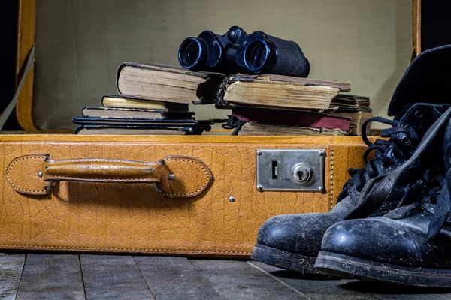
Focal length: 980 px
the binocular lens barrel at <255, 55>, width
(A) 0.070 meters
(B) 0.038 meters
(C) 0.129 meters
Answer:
B
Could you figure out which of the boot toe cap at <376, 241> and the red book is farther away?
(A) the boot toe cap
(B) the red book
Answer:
B
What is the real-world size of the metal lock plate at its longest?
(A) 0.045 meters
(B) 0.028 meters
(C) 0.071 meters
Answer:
C
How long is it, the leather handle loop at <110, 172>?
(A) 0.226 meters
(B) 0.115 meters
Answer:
A
